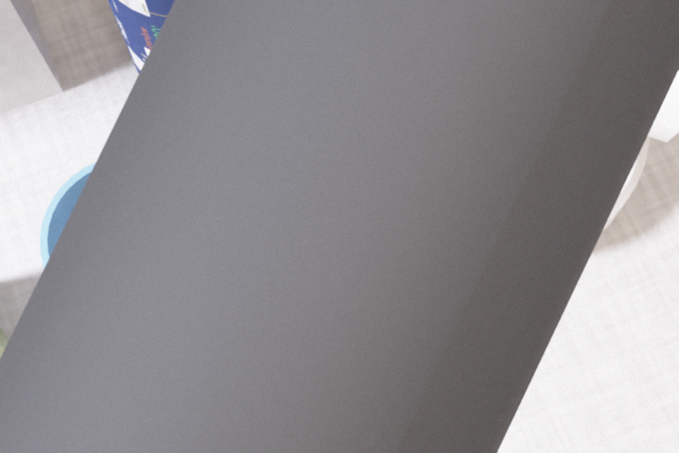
Ranking the surface at (x=6, y=32) and the surface at (x=279, y=389) by distance from the camera, which comes out farther?

the surface at (x=6, y=32)

Ranking the surface at (x=151, y=1) and the surface at (x=629, y=336) by distance from the camera, which comes out farther?

the surface at (x=629, y=336)

Ranking the surface at (x=90, y=106) and the surface at (x=421, y=308) by distance from the camera, which comes out farther?

the surface at (x=90, y=106)

